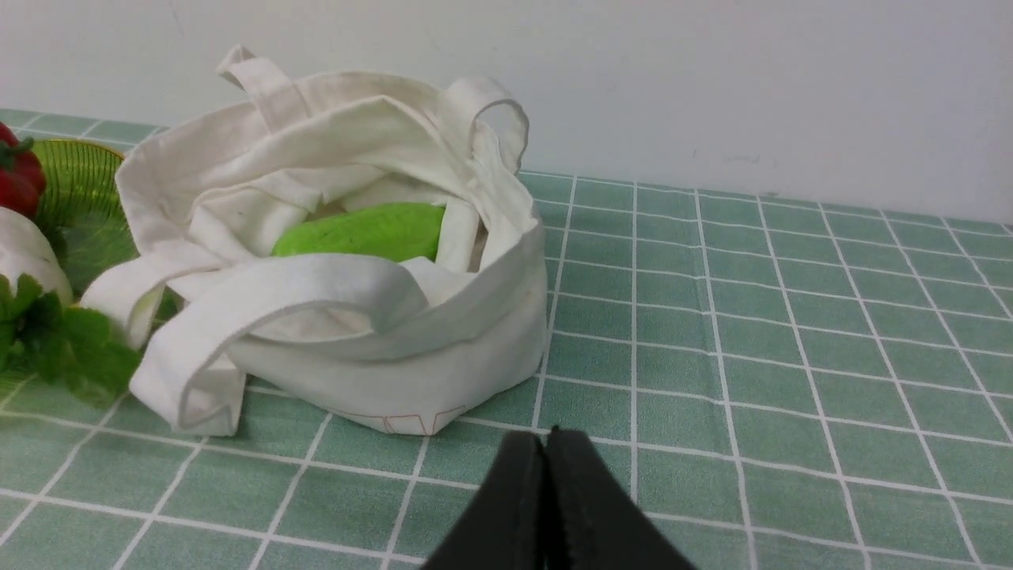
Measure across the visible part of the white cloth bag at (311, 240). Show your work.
True size ≈ 19.0 cm
Endpoints: (134, 240), (544, 240)
Size in pixels = 544 - 134 = 410 px
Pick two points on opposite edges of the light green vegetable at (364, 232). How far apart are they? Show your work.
True size ≈ 9.0 cm
Endpoints: (284, 232), (439, 232)
Size in pixels = 439 - 284 = 155 px
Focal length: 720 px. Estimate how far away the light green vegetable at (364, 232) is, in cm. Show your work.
Distance from the camera = focal length · true size / size in pixels = 720 · 9.0 / 155 = 41.8 cm
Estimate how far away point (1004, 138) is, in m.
0.55
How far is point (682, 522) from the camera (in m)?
0.33
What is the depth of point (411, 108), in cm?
42.6
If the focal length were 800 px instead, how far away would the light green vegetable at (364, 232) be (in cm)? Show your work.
Distance from the camera = focal length · true size / size in pixels = 800 · 9.0 / 155 = 46.5 cm
